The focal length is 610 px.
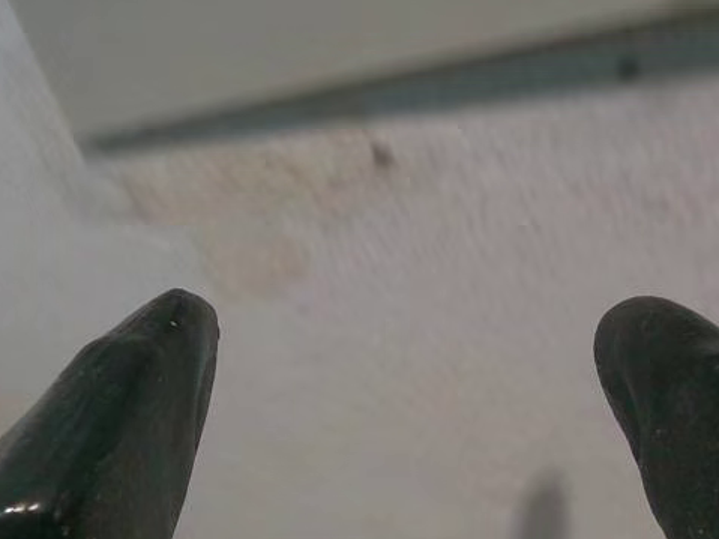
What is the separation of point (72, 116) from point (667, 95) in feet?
0.613

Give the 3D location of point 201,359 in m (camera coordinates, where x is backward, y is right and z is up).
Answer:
(-0.091, -0.024, -0.014)

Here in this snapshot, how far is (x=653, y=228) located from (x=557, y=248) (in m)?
0.023

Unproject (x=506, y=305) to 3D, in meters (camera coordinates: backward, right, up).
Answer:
(-0.175, 0.042, -0.010)

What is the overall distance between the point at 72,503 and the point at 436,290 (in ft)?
0.452

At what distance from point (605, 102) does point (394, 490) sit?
161 millimetres

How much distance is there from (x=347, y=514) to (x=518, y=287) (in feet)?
0.451

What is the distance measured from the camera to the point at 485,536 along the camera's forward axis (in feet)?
0.733

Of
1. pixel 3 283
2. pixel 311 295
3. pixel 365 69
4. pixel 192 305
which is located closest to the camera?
pixel 192 305

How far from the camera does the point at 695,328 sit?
0.269ft

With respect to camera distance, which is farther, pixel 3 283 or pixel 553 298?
pixel 3 283

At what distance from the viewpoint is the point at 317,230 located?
19.3 cm

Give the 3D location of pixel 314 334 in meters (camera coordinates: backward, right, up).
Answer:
(-0.214, -0.016, -0.023)

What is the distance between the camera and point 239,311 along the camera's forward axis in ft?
0.741

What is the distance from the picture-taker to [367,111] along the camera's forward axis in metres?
0.165

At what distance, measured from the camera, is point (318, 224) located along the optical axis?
0.628ft

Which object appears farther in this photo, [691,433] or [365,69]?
[365,69]

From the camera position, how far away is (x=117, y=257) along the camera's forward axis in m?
0.242

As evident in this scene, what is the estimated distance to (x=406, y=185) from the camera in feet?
0.560

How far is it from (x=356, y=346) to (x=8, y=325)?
0.198m

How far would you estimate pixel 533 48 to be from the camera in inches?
5.47

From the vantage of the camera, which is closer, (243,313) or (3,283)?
(243,313)

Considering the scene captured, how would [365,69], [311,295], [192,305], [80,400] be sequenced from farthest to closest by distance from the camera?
[311,295]
[365,69]
[192,305]
[80,400]
